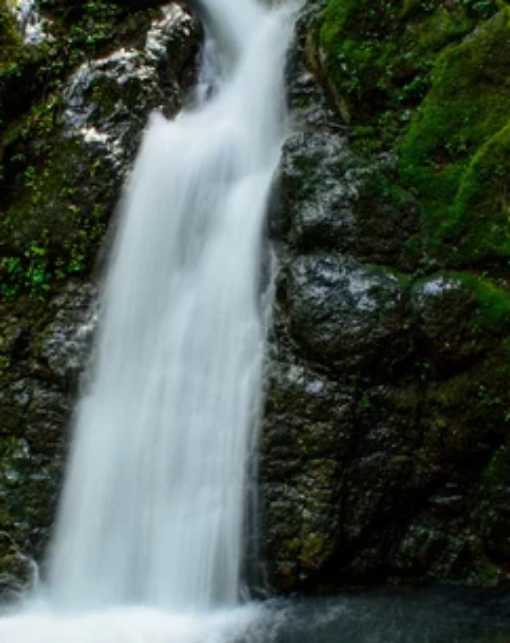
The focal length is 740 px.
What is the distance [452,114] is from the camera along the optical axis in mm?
7298

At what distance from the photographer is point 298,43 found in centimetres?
943

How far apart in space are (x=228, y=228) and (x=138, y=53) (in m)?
2.71

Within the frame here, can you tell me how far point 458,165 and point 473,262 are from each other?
0.97 m

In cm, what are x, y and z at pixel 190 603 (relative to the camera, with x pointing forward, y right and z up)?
(614, -55, -245)

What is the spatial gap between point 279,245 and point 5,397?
10.1 feet

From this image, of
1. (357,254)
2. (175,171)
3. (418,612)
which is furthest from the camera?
(175,171)

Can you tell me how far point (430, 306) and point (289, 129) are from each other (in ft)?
10.8

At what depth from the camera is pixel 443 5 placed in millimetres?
7940

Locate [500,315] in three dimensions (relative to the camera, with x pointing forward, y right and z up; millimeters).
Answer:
(6353, 2022, 22)

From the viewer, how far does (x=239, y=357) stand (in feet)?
23.1

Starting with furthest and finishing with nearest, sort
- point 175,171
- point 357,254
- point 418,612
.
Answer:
1. point 175,171
2. point 357,254
3. point 418,612

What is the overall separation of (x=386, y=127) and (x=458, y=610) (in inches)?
178

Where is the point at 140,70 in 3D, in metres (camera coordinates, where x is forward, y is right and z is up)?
(9.00, -1.33, 2.81)

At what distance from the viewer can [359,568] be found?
6.16 m

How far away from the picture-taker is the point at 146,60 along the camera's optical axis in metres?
9.15

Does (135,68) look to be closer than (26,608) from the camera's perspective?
No

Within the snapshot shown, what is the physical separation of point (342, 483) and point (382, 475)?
13.7 inches

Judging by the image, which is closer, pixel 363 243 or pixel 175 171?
pixel 363 243

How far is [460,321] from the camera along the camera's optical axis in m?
6.41

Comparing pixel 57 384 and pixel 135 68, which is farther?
pixel 135 68

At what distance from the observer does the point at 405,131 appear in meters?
7.45

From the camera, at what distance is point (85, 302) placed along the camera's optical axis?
7679mm
